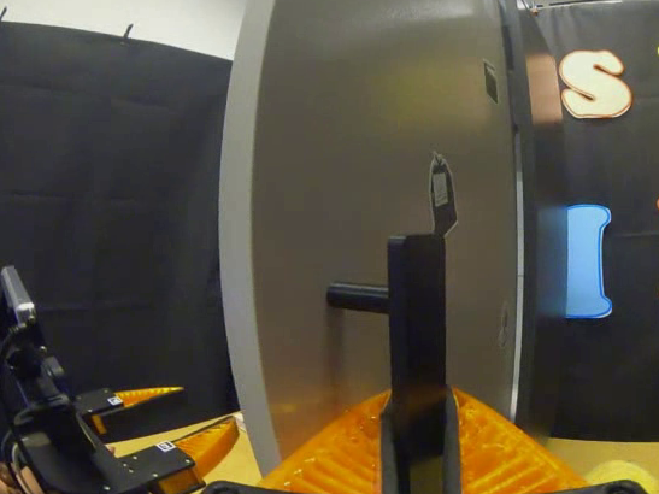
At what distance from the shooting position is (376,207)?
162 mm

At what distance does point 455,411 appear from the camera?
4.56 inches

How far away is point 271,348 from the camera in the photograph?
0.117m

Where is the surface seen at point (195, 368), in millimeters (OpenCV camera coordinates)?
(-493, 478, 1256)

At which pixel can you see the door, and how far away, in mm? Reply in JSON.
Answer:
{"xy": [371, 184], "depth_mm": 159}

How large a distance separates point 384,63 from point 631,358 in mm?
924

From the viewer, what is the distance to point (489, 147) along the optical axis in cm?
29.2

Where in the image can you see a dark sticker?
(441, 194)

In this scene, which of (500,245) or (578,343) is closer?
(500,245)

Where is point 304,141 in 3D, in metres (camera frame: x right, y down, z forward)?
(-0.010, -0.041, 0.129)

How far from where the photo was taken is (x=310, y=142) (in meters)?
0.132

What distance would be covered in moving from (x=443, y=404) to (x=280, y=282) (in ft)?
0.242

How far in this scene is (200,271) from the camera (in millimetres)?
1268

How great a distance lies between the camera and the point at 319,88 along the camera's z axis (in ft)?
0.436

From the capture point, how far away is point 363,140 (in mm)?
154

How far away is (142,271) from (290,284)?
1178 mm

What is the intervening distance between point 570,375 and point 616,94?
2.654ft

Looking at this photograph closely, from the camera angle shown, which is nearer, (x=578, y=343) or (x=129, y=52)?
(x=578, y=343)

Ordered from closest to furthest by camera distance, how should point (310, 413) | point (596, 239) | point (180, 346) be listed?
1. point (310, 413)
2. point (596, 239)
3. point (180, 346)
